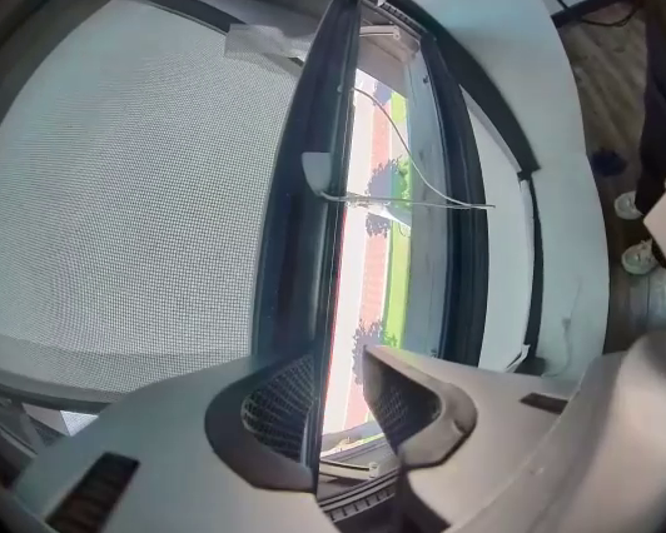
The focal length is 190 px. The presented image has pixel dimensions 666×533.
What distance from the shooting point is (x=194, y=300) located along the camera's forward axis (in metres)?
0.281

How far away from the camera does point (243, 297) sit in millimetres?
342

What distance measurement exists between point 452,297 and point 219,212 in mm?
384

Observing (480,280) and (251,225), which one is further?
(251,225)

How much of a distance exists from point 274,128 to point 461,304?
1.605 ft

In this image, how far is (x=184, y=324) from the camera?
0.880 feet

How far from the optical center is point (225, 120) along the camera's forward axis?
286 millimetres

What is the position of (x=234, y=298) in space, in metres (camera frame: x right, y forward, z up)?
(-0.182, 0.331, -0.061)

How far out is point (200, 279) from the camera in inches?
11.35

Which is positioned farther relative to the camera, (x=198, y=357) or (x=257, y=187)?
(x=257, y=187)

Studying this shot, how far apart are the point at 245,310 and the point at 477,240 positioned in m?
0.392

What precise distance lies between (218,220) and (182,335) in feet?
0.682

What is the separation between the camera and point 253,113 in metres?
0.320

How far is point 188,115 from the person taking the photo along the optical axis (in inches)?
9.30

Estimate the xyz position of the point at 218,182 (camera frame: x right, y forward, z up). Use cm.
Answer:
(-21.0, 29.7, 15.1)

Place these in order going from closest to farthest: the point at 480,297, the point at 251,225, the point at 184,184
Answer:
the point at 480,297
the point at 184,184
the point at 251,225

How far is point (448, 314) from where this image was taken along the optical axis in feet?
0.660

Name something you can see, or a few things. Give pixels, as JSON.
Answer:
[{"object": "bar", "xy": [314, 182]}]
